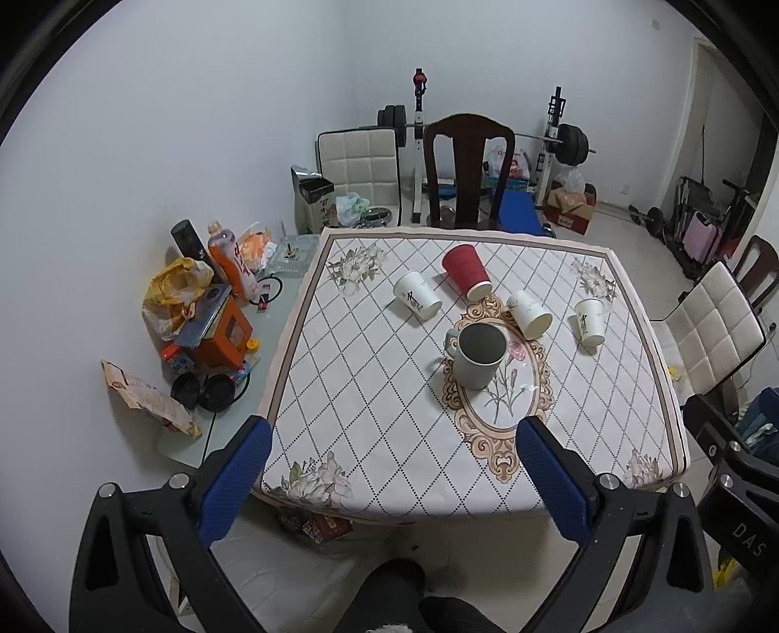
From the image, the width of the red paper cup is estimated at 7.8 cm.
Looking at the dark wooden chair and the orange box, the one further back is the dark wooden chair.
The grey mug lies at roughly 50.1 cm from the camera.
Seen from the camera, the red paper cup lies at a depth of 62.3 cm.
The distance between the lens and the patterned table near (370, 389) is 54.5 cm.
